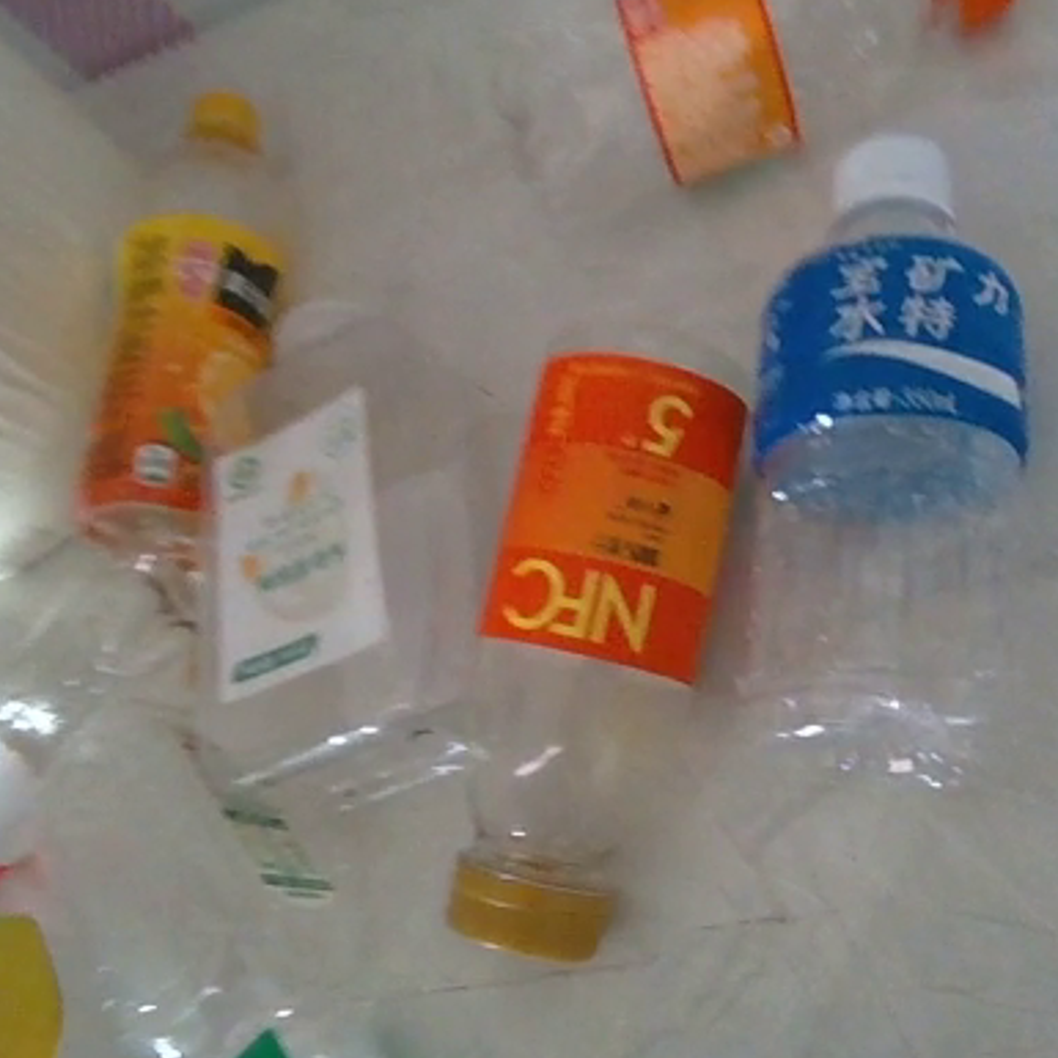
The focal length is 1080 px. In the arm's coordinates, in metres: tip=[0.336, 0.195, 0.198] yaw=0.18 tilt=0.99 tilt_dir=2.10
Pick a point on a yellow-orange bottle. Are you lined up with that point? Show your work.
Yellow-orange bottle: at (204, 259)
Where the gripper would land if lowered straight down: (968, 1027)
Gap right in the image ~ -0.221 m
Gap up in the image ~ 0.264 m
Image right, in the arm's axes = (cos(yaw), sin(yaw)) = (cos(0.18), sin(0.18)) = (0.984, 0.179)
Image up, in the arm's axes = (-sin(yaw), cos(yaw)) = (-0.179, 0.984)
Move = gap right * image right + gap up * image up = -0.221 * (0.984, 0.179) + 0.264 * (-0.179, 0.984) = (-0.265, 0.220) m
Target = tip + move = (0.336, 0.195) + (-0.265, 0.220) = (0.071, 0.415) m
Distance to move = sqrt((-0.265)**2 + 0.220**2) = 0.344 m
Lined up (within 0.02 m)? 0.344 >= 0.02, so no
